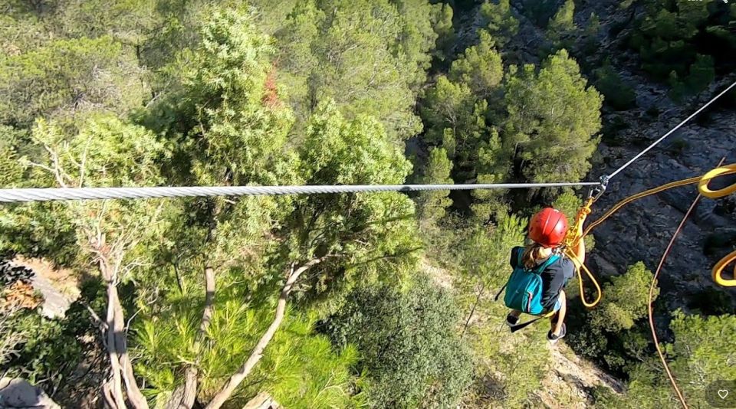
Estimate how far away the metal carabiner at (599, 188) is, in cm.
318.7
